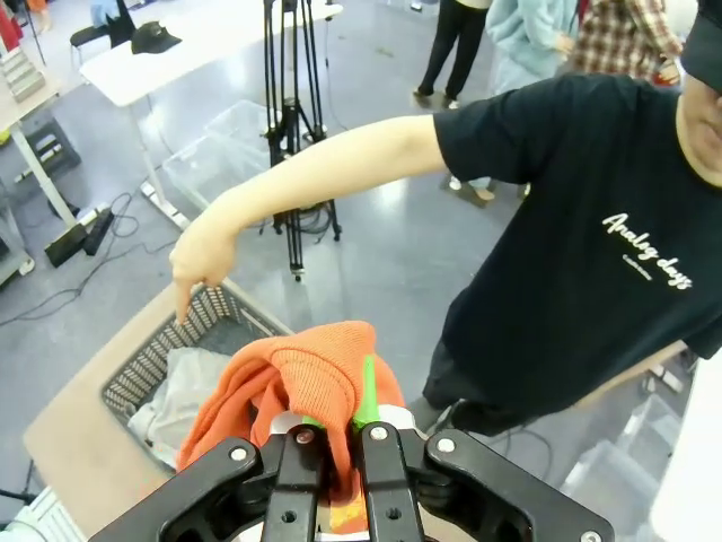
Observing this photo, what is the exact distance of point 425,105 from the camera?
2.688 metres

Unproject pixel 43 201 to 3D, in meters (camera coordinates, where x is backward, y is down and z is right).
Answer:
(-2.050, -0.512, -2.062)

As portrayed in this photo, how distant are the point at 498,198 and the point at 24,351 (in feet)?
8.880

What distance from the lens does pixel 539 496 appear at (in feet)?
0.243

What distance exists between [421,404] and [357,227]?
0.938m

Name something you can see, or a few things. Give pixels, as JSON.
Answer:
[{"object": "orange cloth", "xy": [296, 378]}]

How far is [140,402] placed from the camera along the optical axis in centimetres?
68.1

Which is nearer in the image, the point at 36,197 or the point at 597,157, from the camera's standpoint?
the point at 597,157

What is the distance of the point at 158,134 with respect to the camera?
236.6 cm

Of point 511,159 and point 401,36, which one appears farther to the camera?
point 401,36

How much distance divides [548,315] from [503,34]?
4.386 ft

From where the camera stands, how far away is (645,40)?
118.1cm

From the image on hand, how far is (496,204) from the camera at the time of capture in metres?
2.225

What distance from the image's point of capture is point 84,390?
68.4 centimetres

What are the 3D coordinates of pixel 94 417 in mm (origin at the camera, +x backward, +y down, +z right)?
(-657, 269, -528)

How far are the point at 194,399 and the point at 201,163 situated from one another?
74.67 inches

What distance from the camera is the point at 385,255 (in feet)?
6.500

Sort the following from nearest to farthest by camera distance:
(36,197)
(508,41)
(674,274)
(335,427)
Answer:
(335,427) < (674,274) < (508,41) < (36,197)
